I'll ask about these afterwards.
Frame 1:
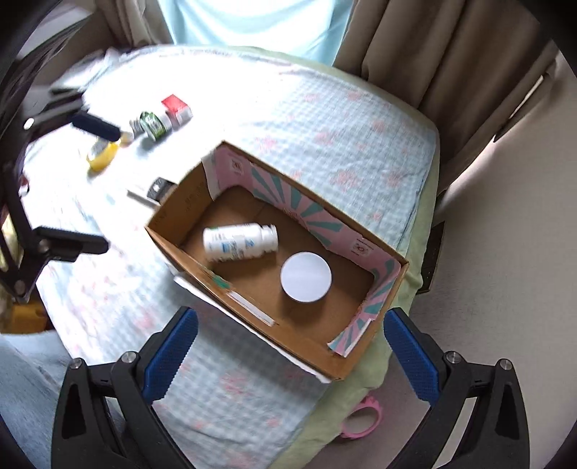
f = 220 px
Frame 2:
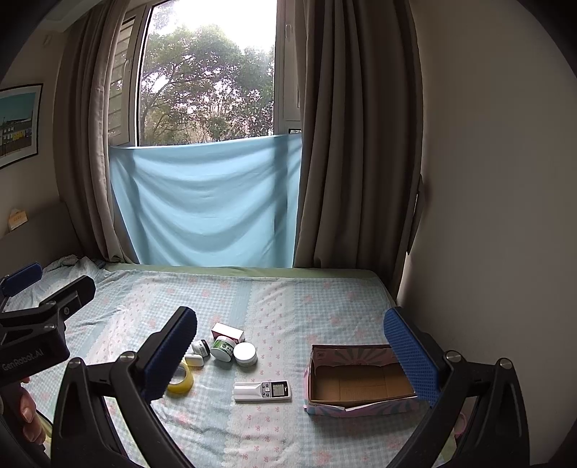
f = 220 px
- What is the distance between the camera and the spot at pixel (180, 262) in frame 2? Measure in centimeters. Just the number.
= 132.1
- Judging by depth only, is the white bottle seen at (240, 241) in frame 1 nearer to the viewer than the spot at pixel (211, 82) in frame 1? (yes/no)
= Yes.
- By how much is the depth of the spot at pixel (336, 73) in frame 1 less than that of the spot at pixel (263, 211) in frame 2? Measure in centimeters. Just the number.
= 67.6
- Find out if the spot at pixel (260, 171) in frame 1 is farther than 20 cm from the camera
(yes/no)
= Yes.
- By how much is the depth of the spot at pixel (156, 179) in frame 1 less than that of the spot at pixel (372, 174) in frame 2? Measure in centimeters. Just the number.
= 53.8
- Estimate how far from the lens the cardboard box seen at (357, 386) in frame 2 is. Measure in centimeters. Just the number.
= 51.6
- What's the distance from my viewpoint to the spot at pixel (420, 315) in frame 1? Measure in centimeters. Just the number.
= 49.8
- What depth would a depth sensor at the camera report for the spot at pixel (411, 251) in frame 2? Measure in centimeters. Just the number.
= 97.8
